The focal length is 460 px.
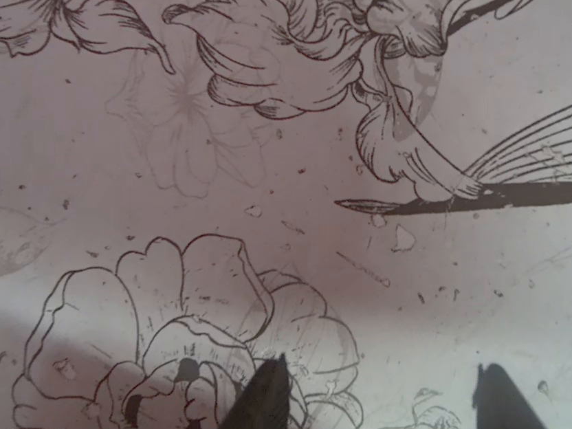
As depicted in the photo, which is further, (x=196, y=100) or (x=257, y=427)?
(x=196, y=100)

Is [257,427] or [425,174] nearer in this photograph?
[257,427]

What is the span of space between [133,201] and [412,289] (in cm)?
9.2

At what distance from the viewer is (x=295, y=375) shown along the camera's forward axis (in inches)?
6.11

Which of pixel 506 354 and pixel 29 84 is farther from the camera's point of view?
pixel 29 84

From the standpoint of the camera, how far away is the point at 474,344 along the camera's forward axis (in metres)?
0.14

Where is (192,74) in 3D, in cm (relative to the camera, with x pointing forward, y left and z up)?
(15.6, 3.0, 4.4)

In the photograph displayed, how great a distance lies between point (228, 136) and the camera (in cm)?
15.5

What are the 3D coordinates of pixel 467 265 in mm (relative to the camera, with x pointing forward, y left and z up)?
(144, -58, -15)

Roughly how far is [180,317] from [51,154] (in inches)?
2.52

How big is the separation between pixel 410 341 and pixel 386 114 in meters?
0.07

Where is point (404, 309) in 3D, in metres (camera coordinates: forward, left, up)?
(0.148, -0.038, -0.027)

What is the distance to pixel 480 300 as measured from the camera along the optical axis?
0.14 metres

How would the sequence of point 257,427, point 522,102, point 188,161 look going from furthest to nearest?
point 188,161 → point 522,102 → point 257,427

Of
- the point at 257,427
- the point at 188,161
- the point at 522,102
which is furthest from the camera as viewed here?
the point at 188,161

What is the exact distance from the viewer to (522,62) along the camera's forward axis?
0.446 feet

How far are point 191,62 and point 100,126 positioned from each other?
34 millimetres

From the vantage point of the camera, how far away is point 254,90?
0.501ft

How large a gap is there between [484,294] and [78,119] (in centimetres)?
14.0

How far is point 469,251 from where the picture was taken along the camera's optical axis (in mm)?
143

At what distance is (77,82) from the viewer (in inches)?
6.41

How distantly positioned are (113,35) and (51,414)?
0.363ft

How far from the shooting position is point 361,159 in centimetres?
14.8
